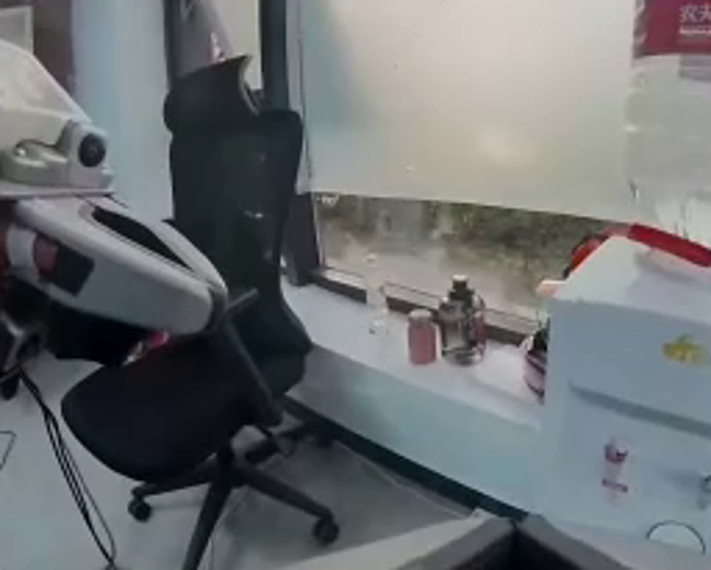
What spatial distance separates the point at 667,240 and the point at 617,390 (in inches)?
6.51

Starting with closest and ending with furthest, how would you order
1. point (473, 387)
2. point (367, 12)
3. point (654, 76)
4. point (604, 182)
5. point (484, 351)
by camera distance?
1. point (654, 76)
2. point (604, 182)
3. point (473, 387)
4. point (484, 351)
5. point (367, 12)

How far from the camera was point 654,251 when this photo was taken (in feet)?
1.272

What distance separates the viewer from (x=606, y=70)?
780 mm

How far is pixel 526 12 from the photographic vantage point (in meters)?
0.885

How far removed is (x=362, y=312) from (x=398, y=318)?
0.485 ft

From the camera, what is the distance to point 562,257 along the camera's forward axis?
1006 millimetres

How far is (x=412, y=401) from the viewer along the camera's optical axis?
1089 mm

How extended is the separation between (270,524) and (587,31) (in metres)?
1.535

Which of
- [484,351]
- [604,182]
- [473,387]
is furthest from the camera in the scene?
[484,351]

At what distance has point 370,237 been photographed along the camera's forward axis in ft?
5.102

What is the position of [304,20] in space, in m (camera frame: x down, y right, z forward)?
(-0.948, -0.241, 1.485)

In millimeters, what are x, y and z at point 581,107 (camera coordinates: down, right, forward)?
(-437, 499, 850)

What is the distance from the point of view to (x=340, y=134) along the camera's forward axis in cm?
149.7

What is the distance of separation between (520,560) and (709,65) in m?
0.387

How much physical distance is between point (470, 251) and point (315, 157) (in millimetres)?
743

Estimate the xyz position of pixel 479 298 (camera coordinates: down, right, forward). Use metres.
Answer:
(0.034, 0.311, 1.049)

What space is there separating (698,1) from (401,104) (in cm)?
107.7

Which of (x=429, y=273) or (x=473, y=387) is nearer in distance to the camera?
(x=473, y=387)

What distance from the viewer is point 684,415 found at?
0.996 ft

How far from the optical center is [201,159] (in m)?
1.223

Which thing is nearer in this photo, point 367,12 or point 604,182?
point 604,182

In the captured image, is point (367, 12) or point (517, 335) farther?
point (367, 12)
